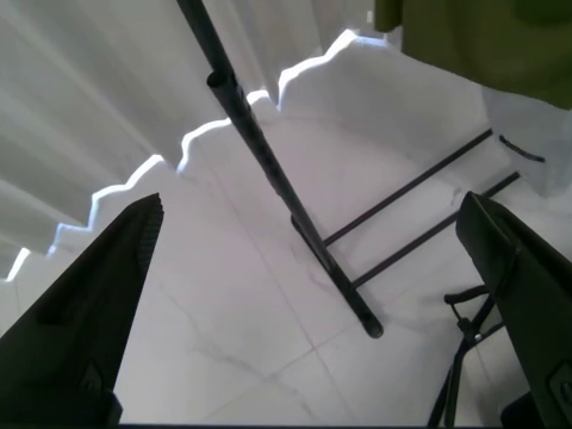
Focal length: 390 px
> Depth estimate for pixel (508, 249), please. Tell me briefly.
About 18 cm from the camera.
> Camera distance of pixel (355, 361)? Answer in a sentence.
It's roughly 96 cm from the lens.
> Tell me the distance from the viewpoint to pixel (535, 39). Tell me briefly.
Maybe 53 cm.
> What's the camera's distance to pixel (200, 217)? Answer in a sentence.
It's roughly 126 cm from the lens.
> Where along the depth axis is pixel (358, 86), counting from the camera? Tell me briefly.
About 131 cm from the camera.
